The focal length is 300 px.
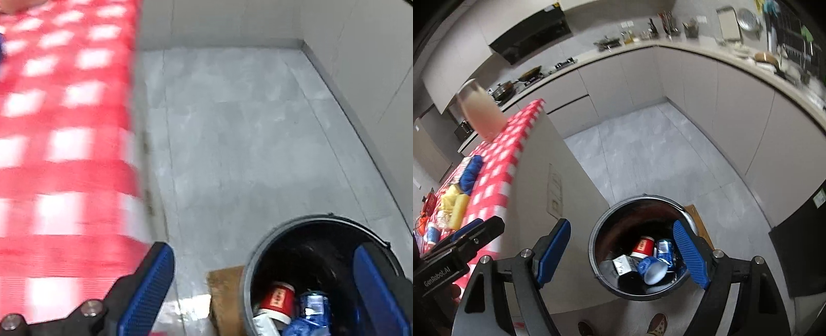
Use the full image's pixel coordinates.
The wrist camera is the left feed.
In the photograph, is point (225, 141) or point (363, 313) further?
point (225, 141)

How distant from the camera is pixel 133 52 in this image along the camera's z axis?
0.30 metres

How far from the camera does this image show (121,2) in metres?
0.37

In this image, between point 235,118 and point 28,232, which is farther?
point 235,118

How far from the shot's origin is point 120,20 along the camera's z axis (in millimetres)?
334

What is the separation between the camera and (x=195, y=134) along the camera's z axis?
1.41 m

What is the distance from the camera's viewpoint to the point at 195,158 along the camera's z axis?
132.4 centimetres

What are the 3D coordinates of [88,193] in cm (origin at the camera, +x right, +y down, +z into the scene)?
(-8.0, 1.6, 19.0)

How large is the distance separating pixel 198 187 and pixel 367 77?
967 millimetres

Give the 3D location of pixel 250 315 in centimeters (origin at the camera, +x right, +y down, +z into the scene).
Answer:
(4.7, 17.5, 32.5)

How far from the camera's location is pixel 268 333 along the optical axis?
1.339 ft

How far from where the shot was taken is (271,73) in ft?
5.67

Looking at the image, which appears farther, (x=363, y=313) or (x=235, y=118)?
(x=235, y=118)

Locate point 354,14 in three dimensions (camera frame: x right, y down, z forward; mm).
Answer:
(723, -792, 1252)

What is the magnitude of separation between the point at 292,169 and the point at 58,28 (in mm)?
1161

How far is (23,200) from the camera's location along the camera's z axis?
18.3 cm

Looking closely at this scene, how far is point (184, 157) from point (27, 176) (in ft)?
3.71

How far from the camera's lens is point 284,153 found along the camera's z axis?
1.37 meters

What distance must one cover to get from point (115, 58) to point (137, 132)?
0.09 meters

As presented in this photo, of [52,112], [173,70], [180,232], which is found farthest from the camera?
[173,70]

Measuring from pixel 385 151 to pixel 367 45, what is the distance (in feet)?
1.72

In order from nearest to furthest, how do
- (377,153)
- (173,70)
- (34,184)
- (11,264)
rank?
(11,264)
(34,184)
(377,153)
(173,70)

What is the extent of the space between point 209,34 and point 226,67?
268 mm
